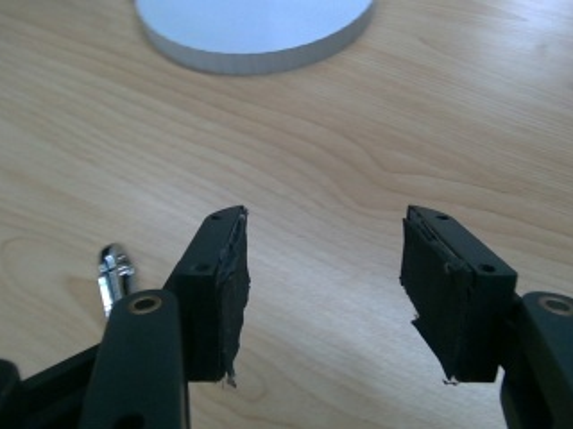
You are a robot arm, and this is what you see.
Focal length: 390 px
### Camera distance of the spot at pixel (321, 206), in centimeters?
18.7

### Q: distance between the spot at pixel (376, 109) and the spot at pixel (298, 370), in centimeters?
14.5

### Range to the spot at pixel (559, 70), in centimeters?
22.8

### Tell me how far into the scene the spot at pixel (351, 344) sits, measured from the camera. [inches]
6.1

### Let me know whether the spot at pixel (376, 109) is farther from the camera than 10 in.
No

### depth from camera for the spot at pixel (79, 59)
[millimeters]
254

